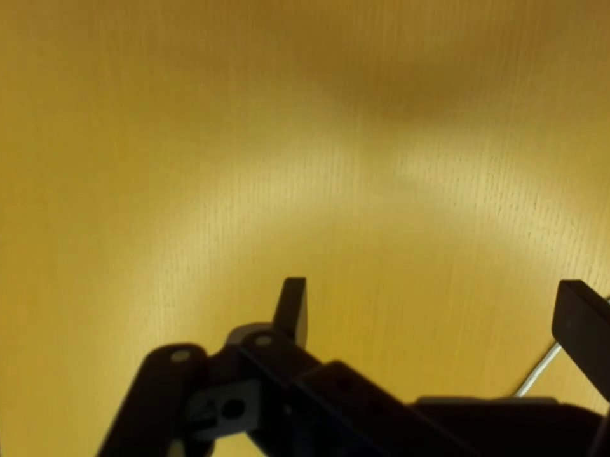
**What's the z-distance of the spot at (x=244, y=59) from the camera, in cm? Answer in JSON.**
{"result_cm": 38.4}

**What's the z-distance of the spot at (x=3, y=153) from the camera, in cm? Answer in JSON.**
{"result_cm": 44.3}

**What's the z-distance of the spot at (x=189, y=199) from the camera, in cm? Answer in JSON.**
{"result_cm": 43.0}

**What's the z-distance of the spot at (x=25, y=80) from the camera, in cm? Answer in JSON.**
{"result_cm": 42.0}

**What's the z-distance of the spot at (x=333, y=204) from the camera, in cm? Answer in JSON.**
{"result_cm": 40.9}

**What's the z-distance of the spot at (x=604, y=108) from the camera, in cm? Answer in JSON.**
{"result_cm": 35.0}

